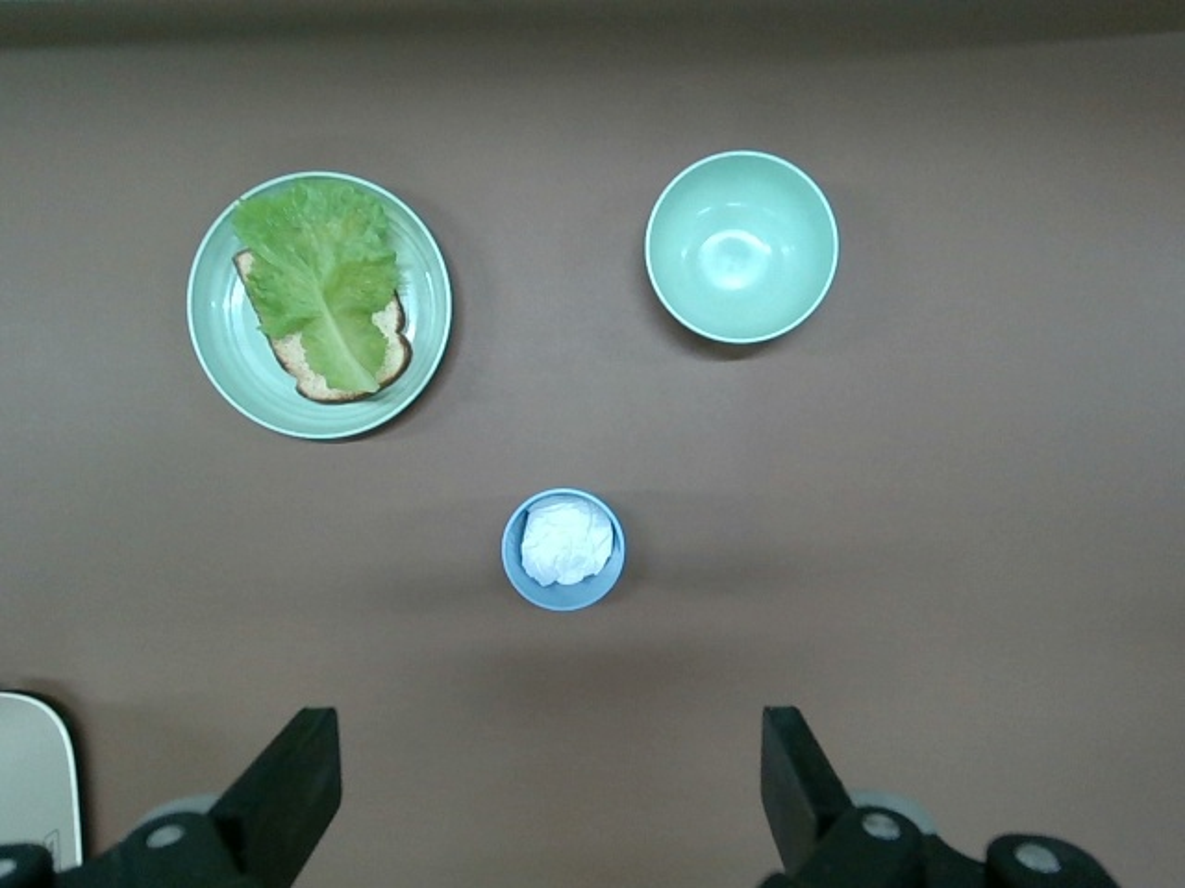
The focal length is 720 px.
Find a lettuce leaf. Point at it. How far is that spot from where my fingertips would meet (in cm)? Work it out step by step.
Where the fingertips would meet: at (553, 723), depth ≈ 16.4 cm
Lettuce leaf: at (315, 235), depth ≈ 52.8 cm
Ahead = object depth - fingertip depth = 52.8 - 16.4 = 36.4 cm
Right of the fingertips ≈ -19.9 cm
Down from the fingertips ≈ -22.2 cm
Distance = √(ahead² + right² + down²) = √(36.4² + (-19.9)² + (-22.2)²) = 47.1 cm
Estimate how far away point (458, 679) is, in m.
0.568
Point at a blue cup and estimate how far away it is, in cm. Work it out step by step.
Location: (552, 596)
Edges: (502, 549), (624, 549)
Size in the image = 624 - 502 = 122 px
Actual size ≈ 8.9 cm
Distance = focal length × actual size / size in the image = 720 × 8.9 / 122 = 52.5 cm
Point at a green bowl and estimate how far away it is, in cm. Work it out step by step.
Location: (743, 235)
Edges: (650, 217), (831, 277)
Size in the image = √((831 - 650)² + (277 - 217)²) = 191 px
Actual size ≈ 13.5 cm
Distance = focal length × actual size / size in the image = 720 × 13.5 / 191 = 50.9 cm
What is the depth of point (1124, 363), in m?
0.551
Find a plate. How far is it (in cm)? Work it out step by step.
Location: (232, 350)
Edges: (187, 306), (450, 306)
Size in the image = 450 - 187 = 263 px
Actual size ≈ 20.0 cm
Distance = focal length × actual size / size in the image = 720 × 20.0 / 263 = 54.8 cm
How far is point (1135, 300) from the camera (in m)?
0.549
